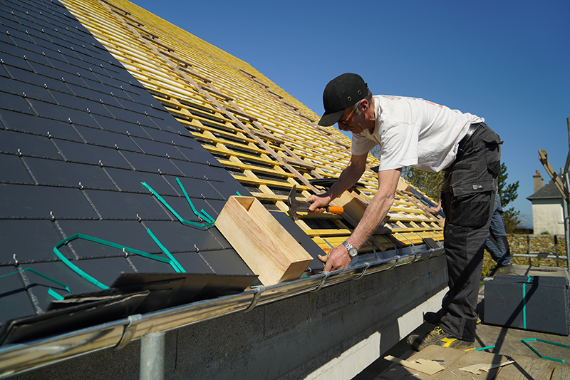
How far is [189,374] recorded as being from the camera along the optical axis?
152 centimetres

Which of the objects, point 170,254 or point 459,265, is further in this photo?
point 459,265

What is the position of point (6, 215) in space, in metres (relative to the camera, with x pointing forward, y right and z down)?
(1.24, -1.03, 0.09)

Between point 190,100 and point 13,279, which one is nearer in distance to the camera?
point 13,279

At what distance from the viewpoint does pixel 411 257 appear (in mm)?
3195

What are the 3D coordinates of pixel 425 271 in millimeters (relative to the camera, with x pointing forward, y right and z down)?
(4793, 2007, 1159)

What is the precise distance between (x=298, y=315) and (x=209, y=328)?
79cm

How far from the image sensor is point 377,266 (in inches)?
101

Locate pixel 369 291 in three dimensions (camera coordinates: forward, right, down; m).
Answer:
(3.17, 0.80, 0.96)

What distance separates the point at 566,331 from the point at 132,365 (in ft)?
13.9

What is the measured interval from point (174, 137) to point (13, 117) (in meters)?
1.02

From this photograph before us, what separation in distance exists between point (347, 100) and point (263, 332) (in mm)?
1600

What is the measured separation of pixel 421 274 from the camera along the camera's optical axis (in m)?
4.61

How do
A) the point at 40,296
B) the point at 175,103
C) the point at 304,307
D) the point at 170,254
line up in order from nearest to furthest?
1. the point at 40,296
2. the point at 170,254
3. the point at 304,307
4. the point at 175,103

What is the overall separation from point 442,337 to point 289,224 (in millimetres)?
2130

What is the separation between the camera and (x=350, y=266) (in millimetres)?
2264

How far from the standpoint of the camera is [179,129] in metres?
2.79

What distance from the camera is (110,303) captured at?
2.92ft

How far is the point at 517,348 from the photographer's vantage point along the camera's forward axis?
10.7 ft

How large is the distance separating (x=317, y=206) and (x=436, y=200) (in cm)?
1906

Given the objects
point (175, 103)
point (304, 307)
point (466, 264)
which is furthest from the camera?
point (175, 103)

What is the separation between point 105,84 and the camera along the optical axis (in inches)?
109
